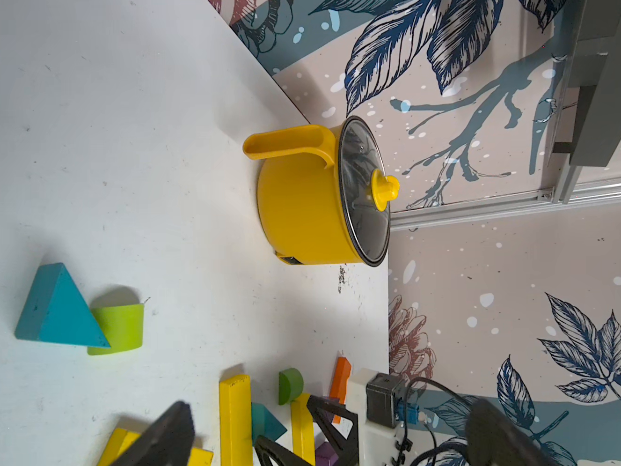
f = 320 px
What's the spacing between the jaw tips and the teal triangle at x=57, y=319? No need to be exact.
=> About 17 cm.
Determine the left-right offset of the yellow block at x=235, y=405 from the fingertips. No need to be exact.
=> 9 cm left.
How far past the fingertips, in the pointing direction, is the yellow block at x=235, y=405? No need to be exact.
=> About 14 cm.
